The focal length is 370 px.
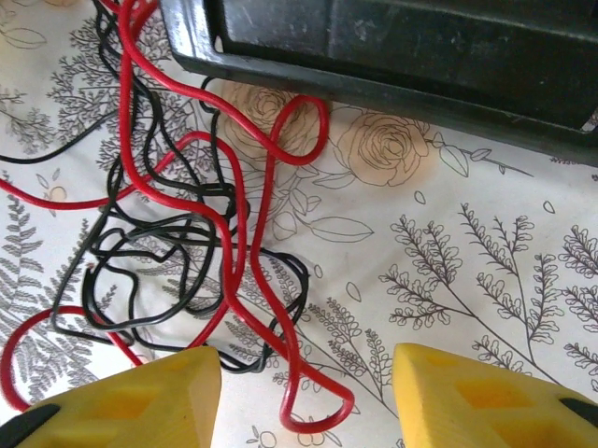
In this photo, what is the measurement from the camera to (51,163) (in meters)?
0.14

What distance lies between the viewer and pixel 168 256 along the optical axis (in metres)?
0.13

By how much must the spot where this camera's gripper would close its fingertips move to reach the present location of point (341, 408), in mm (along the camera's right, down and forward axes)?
(11, 22, 19)

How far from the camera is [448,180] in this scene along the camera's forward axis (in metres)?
0.12

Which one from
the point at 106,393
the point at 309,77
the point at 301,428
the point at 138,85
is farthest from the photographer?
the point at 138,85

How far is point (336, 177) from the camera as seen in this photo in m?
0.12

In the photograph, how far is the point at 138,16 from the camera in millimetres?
129

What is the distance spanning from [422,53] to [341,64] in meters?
0.02

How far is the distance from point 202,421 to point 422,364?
0.162 ft

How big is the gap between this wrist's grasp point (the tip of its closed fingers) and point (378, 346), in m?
0.03

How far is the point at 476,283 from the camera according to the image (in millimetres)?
112

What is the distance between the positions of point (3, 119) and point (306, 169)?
0.423 ft

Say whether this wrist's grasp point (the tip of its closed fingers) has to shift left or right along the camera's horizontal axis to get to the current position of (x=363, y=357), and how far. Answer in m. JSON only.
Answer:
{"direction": "right", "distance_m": 0.018}

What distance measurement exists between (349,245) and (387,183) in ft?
0.08

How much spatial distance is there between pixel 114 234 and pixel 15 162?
5.5cm

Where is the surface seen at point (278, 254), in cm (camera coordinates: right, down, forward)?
(-0.8, 1.0, 12.3)

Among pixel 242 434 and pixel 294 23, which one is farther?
pixel 242 434

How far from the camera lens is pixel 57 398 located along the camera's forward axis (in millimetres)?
67

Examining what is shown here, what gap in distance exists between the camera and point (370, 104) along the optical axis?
0.09m

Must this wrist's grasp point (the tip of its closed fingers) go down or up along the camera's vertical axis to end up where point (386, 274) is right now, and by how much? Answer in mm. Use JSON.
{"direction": "up", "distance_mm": 19}

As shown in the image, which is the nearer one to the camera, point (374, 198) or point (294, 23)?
point (294, 23)

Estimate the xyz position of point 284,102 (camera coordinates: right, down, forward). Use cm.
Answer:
(-0.6, -4.2, 12.5)

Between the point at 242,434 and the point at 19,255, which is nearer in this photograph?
the point at 242,434

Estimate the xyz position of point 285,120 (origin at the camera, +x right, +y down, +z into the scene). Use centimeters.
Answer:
(-0.5, -3.4, 12.2)

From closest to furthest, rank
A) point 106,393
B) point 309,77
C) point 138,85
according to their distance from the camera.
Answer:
point 106,393 < point 309,77 < point 138,85

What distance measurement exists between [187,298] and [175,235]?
23mm

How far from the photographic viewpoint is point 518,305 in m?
0.11
